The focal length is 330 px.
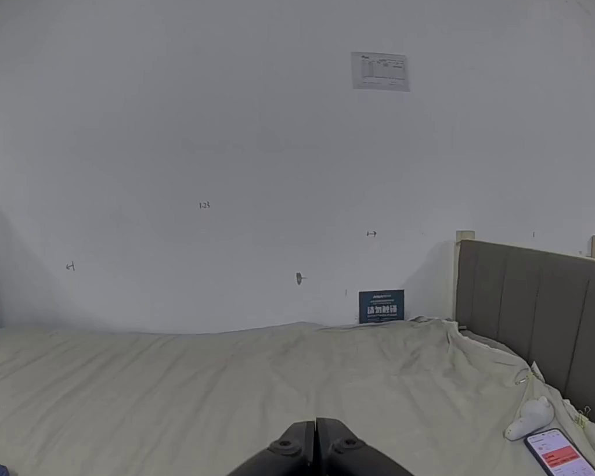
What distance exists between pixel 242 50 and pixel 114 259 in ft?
3.133

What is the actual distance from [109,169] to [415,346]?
4.225 feet

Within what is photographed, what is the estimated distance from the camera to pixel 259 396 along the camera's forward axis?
0.660m

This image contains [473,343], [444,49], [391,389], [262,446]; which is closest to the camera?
[262,446]

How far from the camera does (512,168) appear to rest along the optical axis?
3.852 ft

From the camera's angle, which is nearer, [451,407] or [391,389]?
[451,407]

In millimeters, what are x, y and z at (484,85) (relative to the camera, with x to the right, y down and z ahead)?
(768, -673, 1159)

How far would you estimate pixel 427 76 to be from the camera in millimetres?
1162

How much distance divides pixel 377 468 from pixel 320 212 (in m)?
1.139

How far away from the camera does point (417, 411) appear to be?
0.550m

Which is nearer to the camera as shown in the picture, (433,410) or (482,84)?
(433,410)

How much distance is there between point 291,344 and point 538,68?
161.7 centimetres

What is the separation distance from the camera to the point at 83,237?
1202 mm

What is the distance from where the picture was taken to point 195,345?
100.0cm

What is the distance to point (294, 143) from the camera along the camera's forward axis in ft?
3.875

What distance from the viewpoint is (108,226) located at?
1199mm

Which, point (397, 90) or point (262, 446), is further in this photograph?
point (397, 90)

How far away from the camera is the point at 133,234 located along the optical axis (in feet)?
3.937

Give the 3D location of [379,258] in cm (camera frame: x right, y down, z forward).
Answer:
(30.6, 7.4, 119.9)

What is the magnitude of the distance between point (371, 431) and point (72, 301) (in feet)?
4.347

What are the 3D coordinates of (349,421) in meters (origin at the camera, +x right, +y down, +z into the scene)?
(0.094, 0.342, 0.547)

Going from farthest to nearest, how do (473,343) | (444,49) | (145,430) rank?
1. (444,49)
2. (473,343)
3. (145,430)

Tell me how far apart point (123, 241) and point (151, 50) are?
2.593ft
